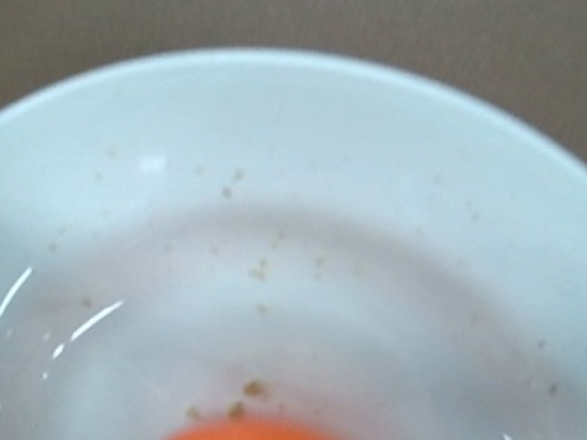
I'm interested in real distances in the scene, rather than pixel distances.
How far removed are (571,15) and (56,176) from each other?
0.405 ft

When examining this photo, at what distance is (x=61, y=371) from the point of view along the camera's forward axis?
0.183 metres

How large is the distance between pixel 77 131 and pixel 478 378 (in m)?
0.110

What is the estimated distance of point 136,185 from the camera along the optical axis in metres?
0.165

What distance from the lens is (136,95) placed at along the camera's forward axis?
0.147 m

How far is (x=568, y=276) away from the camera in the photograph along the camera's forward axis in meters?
0.149

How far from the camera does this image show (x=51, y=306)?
0.177 metres

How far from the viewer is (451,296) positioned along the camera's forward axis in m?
0.164

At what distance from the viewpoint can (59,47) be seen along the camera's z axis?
0.177 meters

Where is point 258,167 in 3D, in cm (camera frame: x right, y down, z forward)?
(-0.8, -1.2, 16.0)

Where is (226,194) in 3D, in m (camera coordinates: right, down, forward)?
(-0.016, -0.006, 0.165)

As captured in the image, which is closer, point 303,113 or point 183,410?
point 303,113

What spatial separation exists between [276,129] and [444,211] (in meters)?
0.041

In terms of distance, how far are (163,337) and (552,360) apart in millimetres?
97

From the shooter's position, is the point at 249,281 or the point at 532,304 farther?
the point at 249,281

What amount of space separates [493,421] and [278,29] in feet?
0.359

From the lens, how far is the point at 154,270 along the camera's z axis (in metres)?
0.176

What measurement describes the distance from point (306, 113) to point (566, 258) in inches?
2.46

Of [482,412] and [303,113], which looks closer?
[303,113]

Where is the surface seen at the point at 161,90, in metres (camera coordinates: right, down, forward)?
(-0.027, -0.026, 0.145)

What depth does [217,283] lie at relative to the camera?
6.96 inches
